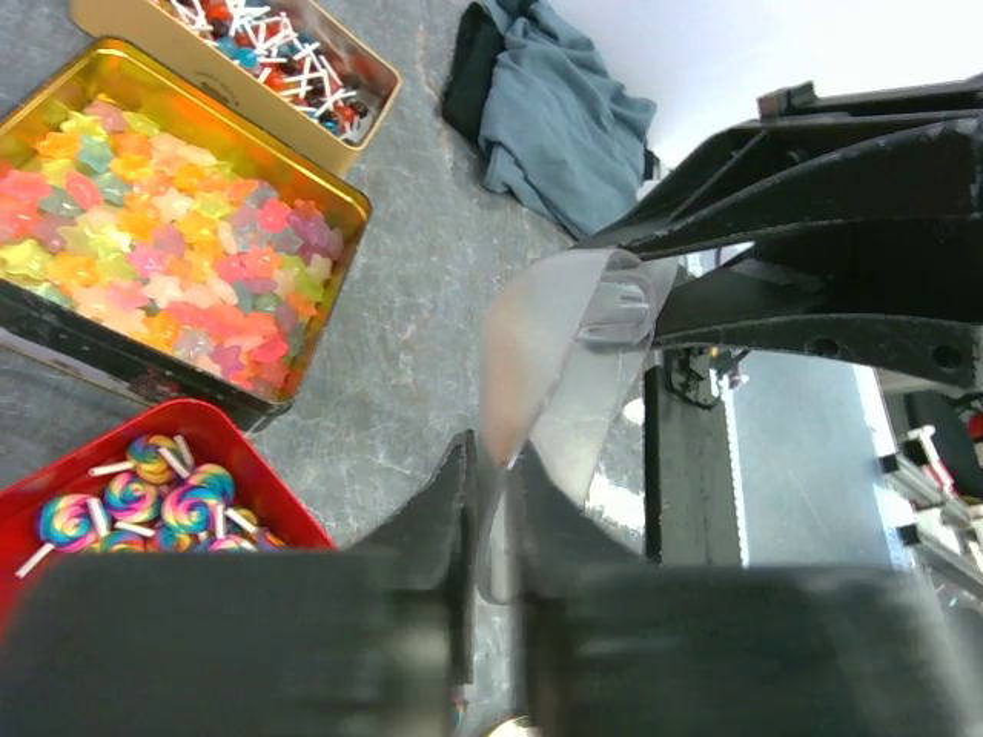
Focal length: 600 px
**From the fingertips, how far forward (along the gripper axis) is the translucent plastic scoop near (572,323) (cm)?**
Roughly 2.8 cm.

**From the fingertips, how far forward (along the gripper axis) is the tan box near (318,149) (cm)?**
Roughly 30.2 cm.

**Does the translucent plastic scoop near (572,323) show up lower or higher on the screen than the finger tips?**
The translucent plastic scoop near (572,323) is higher in the frame.

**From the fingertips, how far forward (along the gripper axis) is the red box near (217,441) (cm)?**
Roughly 7.8 cm.

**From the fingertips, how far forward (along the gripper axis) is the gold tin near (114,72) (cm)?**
Roughly 26.9 cm.

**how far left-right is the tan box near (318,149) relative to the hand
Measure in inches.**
Looks like 4.9 in to the left.

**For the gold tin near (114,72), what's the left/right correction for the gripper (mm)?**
Close to 219 mm to the left.

